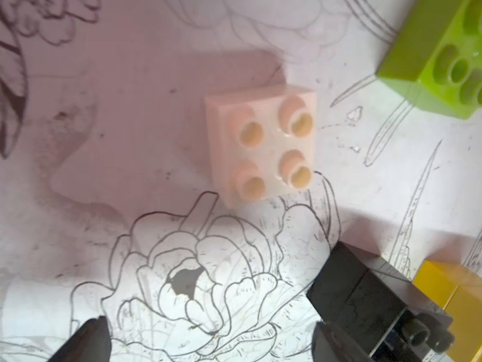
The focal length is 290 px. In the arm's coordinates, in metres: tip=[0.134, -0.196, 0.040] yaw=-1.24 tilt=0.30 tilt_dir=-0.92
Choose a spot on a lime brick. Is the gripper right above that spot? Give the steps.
Lime brick: at (459, 39)
Where the gripper would land: (193, 270)
Gap right in the image ≈ 0.086 m
Gap up in the image ≈ 0.085 m
Image right, in the arm's axes = (cos(yaw), sin(yaw)) = (cos(-1.24), sin(-1.24)) = (0.325, -0.946)
Image up, in the arm's axes = (-sin(yaw), cos(yaw)) = (0.946, 0.325)
Move = gap right * image right + gap up * image up = 0.086 * (0.325, -0.946) + 0.085 * (0.946, 0.325) = (0.108, -0.054) m
New position = tip + move = (0.134, -0.196) + (0.108, -0.054) = (0.242, -0.250) m
Length of the move = sqrt(0.108^2 + (-0.054)^2) = 0.121 m
Lined up (within 0.02 m)? 0.121 >= 0.02, so no
